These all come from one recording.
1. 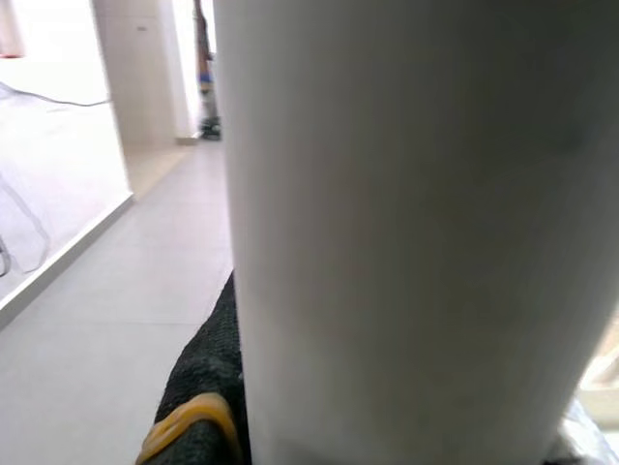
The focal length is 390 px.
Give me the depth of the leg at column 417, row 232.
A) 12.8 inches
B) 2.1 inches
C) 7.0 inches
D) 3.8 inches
B
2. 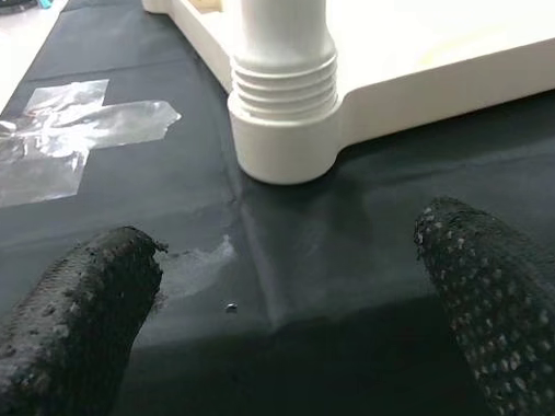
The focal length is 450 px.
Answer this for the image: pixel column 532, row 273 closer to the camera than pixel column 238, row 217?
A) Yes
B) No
A
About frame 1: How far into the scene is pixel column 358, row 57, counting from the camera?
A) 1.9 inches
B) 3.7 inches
A
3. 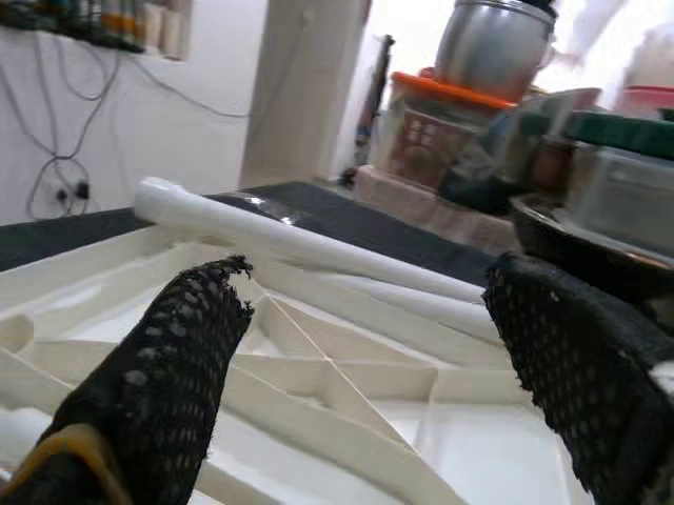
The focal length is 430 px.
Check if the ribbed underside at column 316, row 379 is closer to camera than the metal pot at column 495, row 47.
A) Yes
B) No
A
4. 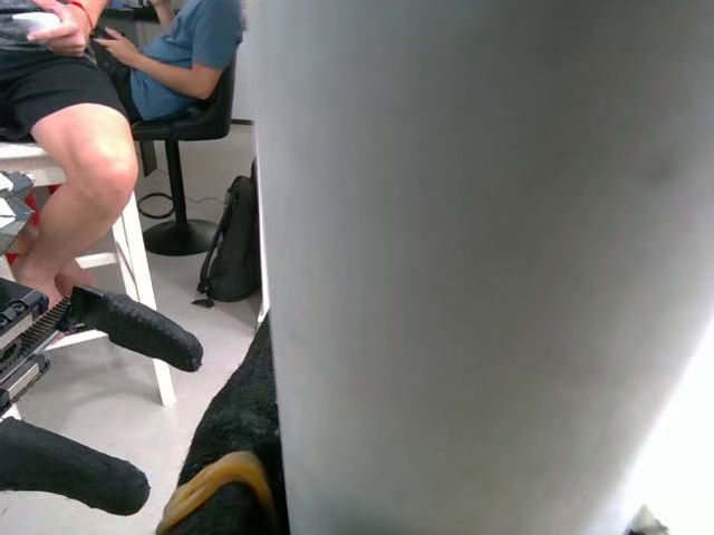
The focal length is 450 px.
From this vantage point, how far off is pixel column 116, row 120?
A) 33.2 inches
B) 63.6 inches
A
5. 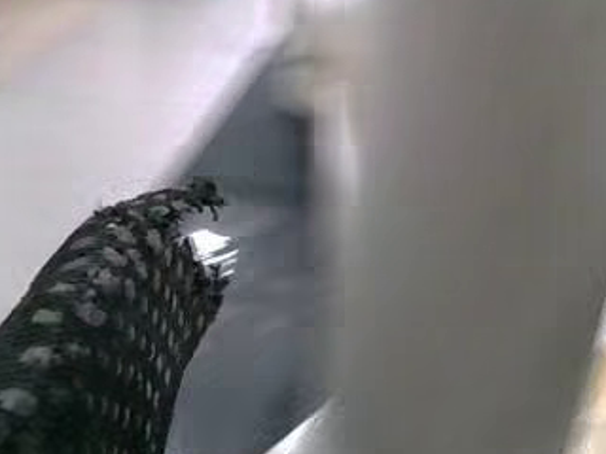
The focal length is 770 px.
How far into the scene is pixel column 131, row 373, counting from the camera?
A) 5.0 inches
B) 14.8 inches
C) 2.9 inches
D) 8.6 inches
C
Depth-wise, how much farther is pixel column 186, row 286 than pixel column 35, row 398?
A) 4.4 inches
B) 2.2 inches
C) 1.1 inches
C
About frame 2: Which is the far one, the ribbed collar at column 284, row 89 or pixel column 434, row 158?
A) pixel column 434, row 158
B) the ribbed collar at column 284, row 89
A
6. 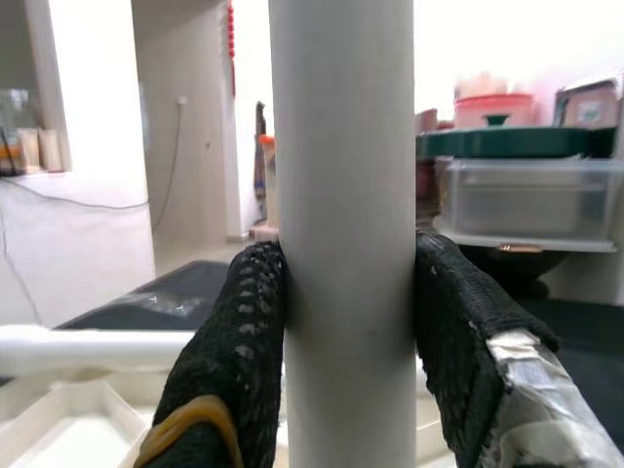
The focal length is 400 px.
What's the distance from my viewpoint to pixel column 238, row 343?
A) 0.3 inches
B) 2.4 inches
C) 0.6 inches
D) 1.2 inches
B
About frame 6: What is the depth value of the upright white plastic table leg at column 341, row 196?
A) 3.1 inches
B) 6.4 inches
A
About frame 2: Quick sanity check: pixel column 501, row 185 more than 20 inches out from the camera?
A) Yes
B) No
B
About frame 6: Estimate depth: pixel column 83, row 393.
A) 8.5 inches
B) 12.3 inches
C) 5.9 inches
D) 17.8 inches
B
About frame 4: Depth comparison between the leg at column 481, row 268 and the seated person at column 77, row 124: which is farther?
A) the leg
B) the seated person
B
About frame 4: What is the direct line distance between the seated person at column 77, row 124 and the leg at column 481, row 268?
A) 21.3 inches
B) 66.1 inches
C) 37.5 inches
C
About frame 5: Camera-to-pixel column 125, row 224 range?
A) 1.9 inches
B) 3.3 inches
B
